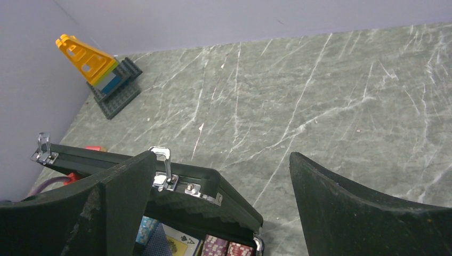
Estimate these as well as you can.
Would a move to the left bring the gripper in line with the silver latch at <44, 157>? yes
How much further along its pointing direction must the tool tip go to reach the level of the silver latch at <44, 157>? ~8.0 centimetres
